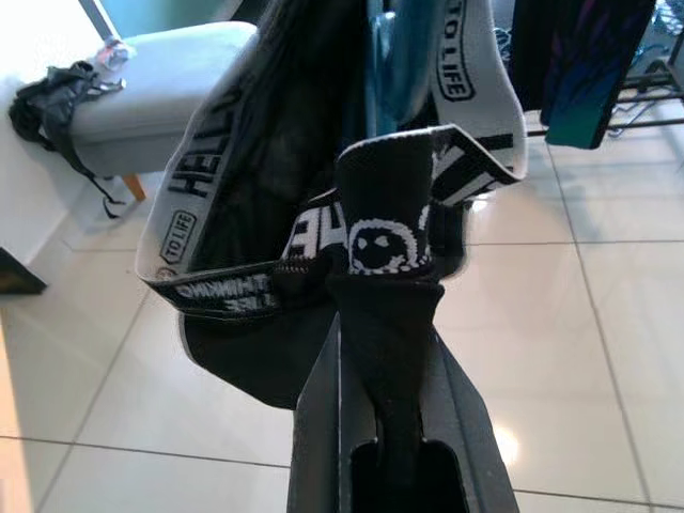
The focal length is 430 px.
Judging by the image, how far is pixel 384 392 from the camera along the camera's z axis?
0.068 m

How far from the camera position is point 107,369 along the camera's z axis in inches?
37.97

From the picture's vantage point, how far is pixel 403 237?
6.9cm

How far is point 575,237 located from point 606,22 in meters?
0.449

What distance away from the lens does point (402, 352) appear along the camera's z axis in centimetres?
7.0

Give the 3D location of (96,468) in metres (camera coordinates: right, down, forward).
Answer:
(-0.481, 0.426, 0.843)

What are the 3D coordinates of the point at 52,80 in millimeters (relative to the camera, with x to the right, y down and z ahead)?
(-780, -459, 1160)

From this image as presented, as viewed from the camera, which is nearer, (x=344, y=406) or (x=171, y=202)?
(x=344, y=406)

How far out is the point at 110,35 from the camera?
4.867 ft

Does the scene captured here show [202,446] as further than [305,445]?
Yes

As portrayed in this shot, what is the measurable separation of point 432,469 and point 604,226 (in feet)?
3.708

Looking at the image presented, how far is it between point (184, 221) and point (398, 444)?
11.3 cm

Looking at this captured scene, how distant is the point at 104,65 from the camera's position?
3.923ft

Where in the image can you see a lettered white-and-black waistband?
(320,230)

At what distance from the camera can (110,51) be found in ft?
4.021

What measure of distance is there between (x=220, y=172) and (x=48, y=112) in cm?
124.6

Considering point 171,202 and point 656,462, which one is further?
point 656,462

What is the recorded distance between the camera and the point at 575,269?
3.133 feet
